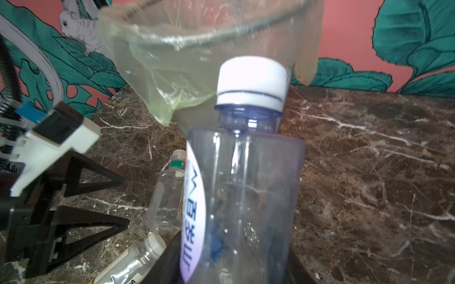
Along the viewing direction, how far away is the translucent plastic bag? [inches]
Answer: 5.2
